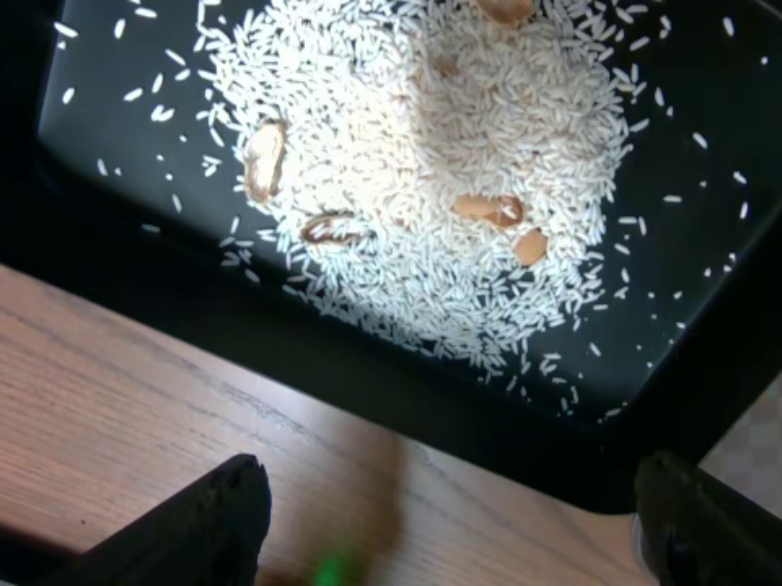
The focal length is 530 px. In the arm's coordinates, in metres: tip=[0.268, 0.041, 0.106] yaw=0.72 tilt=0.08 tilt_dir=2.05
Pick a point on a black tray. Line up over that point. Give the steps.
Black tray: pixel (15, 201)
Where the gripper would land: (441, 272)
Gap right in the picture ~ -0.144 m
Gap up in the picture ~ 0.030 m
Picture right, in the arm's axes = (cos(yaw), sin(yaw)) = (cos(0.72), sin(0.72)) = (0.752, 0.659)
Picture up, in the arm's axes = (-sin(yaw), cos(yaw)) = (-0.659, 0.752)
Move = gap right * picture right + gap up * picture up = -0.144 * (0.752, 0.659) + 0.030 * (-0.659, 0.752) = (-0.128, -0.072) m
Target = tip + move = (0.268, 0.041) + (-0.128, -0.072) = (0.140, -0.031) m
Distance to move = sqrt((-0.128)**2 + (-0.072)**2) = 0.147 m
Already lined up (within 0.02 m)? 0.147 >= 0.02, so no
